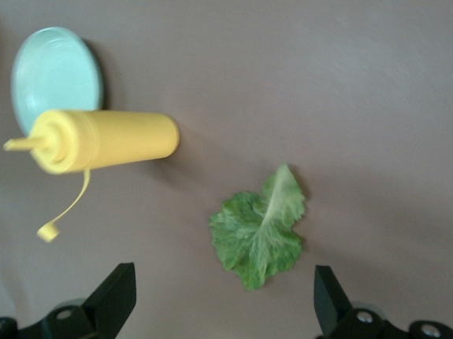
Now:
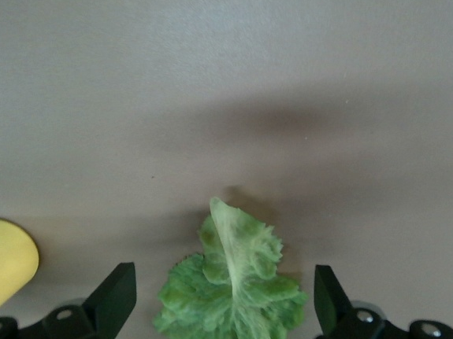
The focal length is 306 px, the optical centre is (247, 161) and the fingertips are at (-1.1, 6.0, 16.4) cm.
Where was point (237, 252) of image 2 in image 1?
[278, 198]
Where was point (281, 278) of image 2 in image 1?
[292, 234]
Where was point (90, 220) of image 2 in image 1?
[211, 142]
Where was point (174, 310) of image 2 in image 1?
[226, 214]
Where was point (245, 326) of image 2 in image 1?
[257, 247]
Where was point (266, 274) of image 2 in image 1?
[286, 222]
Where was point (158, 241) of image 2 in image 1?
[238, 174]
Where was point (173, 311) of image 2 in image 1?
[225, 215]
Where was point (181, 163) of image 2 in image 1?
[276, 138]
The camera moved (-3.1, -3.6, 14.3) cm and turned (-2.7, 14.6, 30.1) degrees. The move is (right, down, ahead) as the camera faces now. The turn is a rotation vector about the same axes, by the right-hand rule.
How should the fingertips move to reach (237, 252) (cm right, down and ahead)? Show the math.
Match in image 1: (278, 198)
Lens distortion: small
With the camera's turn undone = (278, 198) rotated by (2.7, -14.6, -30.1) degrees = (214, 184)
Disparity in y = 184 - 252 = -68 px
Pixels from centre = 184 - 161 = 23 px
Depth = (focal length * move down - pixels from centre * move ahead) / disparity = (306 * (-3.6) - 23 * 14.3) / (-68) = (-1101.6 - 328.9) / (-68) = -1430.5 / (-68) = 21.0 cm
Right of the camera = (x - centre x) * depth / focal length = (237 - 247) * 21.0 / 306 = -0.7 cm
Down from the camera = (y - centre y) * depth / focal length = (252 - 161) * 21.0 / 306 = 6.2 cm
Offset = (right, down, depth) - fingertips = (-0.7, 6.2, 21.0) - (-1.1, 6.0, 16.4) = (0.4, 0.2, 4.6) cm
If I closed now, would that point be between the fingertips? no
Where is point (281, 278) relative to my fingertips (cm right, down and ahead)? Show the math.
Match in image 1: (292, 234)
Lens distortion: small
With the camera's turn undone = (292, 234) rotated by (2.7, -14.6, -30.1) degrees = (243, 207)
Disparity in y = 207 - 278 = -71 px
Pixels from centre = 207 - 161 = 46 px
Depth = (focal length * move down - pixels from centre * move ahead) / disparity = (306 * (-3.6) - 46 * 14.3) / (-71) = (-1101.6 - 657.8) / (-71) = -1759.4 / (-71) = 24.8 cm
Right of the camera = (x - centre x) * depth / focal length = (281 - 247) * 24.8 / 306 = 2.8 cm
Down from the camera = (y - centre y) * depth / focal length = (278 - 161) * 24.8 / 306 = 9.5 cm
Offset = (right, down, depth) - fingertips = (2.8, 9.5, 24.8) - (-1.1, 6.0, 16.4) = (3.9, 3.5, 8.4) cm
If I closed now, would that point be between the fingertips? no
